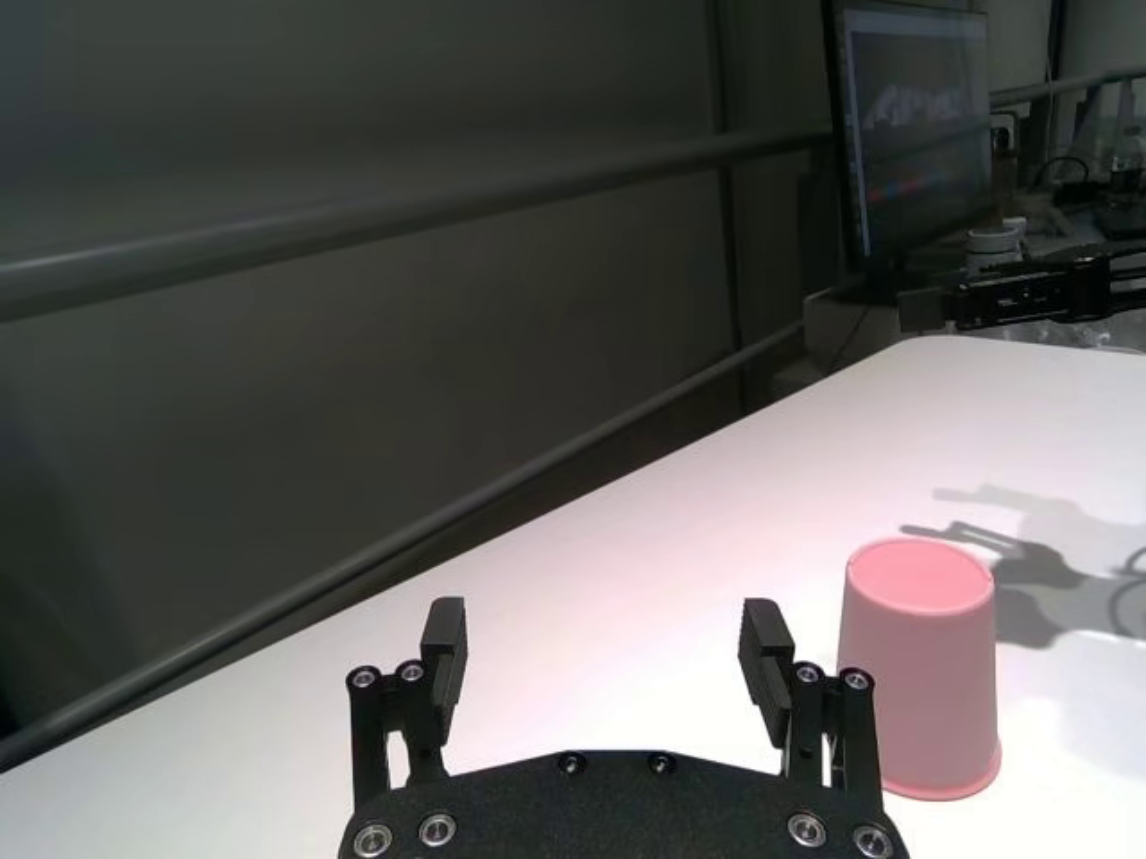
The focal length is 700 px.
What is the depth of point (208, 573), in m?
0.829
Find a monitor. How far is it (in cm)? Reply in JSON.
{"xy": [905, 63], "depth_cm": 105.6}
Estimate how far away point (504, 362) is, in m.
1.090
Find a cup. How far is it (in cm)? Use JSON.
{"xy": [917, 627], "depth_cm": 25.0}
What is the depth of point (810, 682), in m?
0.141
